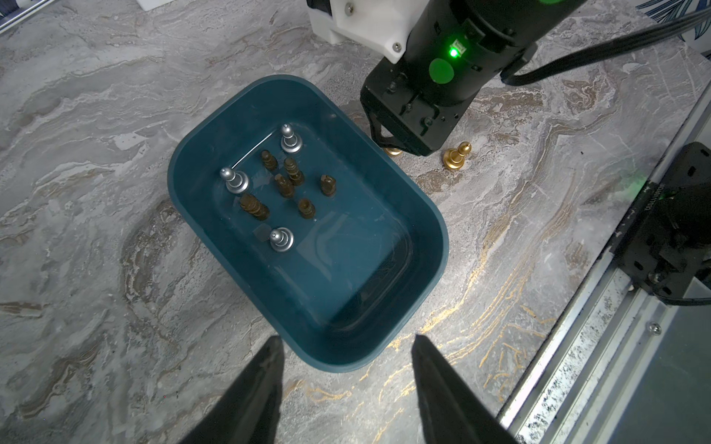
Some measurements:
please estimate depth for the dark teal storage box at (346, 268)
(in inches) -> ~10.4 in.
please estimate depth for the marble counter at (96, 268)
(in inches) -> ~10.1 in.
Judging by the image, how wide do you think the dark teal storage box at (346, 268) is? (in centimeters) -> ~16.1 cm.
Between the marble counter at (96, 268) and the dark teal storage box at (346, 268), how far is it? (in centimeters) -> ~25.7 cm.
